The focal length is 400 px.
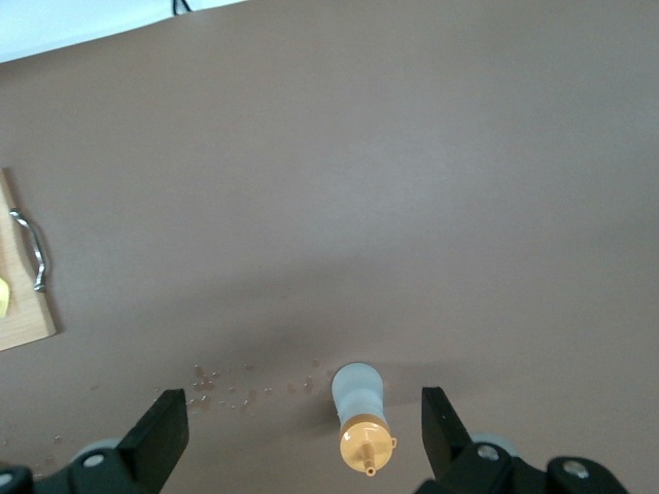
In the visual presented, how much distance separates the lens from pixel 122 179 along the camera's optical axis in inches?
21.49

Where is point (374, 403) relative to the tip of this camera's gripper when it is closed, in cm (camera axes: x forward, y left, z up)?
(28.9, -5.9, -11.7)

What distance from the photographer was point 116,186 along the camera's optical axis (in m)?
0.546

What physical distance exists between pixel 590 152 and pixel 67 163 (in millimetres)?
721

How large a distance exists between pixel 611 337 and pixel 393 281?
0.317 m

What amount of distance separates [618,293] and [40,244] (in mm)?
808

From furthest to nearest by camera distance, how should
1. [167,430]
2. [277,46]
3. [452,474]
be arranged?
[277,46]
[167,430]
[452,474]

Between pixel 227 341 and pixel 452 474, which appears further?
pixel 227 341

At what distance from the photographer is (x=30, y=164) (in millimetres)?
545

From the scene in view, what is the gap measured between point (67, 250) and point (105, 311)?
0.326ft

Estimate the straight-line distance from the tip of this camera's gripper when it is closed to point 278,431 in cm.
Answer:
44.9

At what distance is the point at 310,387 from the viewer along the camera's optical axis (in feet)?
1.831

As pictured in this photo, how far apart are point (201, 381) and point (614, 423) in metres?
0.587

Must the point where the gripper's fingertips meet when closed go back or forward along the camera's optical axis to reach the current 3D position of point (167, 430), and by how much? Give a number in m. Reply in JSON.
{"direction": "back", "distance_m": 0.033}

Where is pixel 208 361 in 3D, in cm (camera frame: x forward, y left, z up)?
(55.6, 17.3, -15.8)

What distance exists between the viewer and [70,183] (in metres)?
0.546

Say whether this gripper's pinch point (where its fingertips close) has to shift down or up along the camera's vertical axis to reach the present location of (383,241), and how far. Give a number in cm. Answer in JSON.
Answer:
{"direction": "up", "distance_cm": 7.0}

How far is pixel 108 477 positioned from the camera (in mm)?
96

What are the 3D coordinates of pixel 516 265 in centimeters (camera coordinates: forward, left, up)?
(55.1, -25.6, -2.3)

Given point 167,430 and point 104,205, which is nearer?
point 167,430

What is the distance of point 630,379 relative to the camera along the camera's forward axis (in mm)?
557

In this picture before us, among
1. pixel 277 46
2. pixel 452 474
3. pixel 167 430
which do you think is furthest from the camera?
pixel 277 46

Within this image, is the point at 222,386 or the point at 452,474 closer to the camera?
the point at 452,474

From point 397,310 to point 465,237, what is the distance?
5.42 inches

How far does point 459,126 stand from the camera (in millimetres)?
542

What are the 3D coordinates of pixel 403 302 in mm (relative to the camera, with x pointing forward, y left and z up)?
(553, -98, -74)

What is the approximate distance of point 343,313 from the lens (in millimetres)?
553
